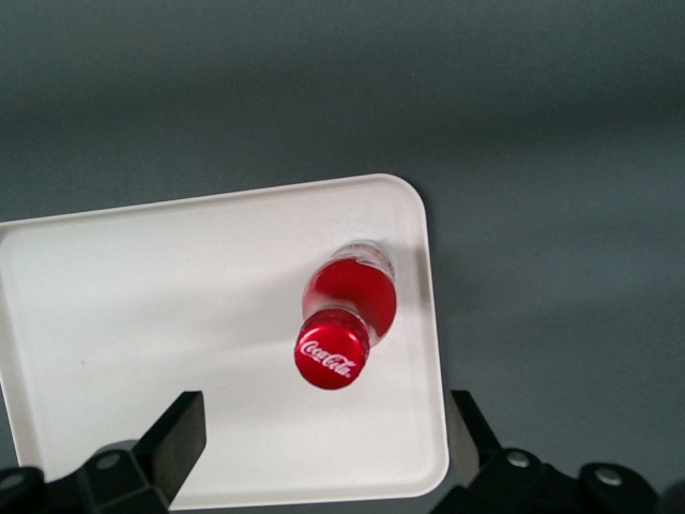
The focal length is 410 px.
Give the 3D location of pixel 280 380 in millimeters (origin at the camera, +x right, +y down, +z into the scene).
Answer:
(-56, 103, 345)

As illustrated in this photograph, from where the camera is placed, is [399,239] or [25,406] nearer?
[399,239]

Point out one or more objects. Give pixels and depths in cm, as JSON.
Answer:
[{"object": "coke bottle", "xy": [347, 308], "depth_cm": 19.9}, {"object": "tray", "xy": [162, 320], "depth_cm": 34.5}]

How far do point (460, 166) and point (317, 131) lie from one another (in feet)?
0.37

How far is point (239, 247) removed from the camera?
1.089 feet

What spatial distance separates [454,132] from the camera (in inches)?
12.22

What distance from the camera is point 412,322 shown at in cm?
33.1

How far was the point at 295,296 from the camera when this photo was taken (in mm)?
334

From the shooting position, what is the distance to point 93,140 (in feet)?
1.07

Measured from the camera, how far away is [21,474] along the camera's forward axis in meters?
0.09

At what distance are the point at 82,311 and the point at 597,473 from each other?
0.38 meters

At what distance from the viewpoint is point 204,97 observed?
0.32 metres

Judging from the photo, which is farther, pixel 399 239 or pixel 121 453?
pixel 399 239

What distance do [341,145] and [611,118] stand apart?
0.660 feet

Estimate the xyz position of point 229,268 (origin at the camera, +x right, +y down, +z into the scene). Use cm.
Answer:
(-9.6, 0.9, 33.5)

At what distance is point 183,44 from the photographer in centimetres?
31.3

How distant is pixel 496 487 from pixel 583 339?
0.29 metres

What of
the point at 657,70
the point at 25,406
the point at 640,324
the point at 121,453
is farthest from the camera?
the point at 25,406
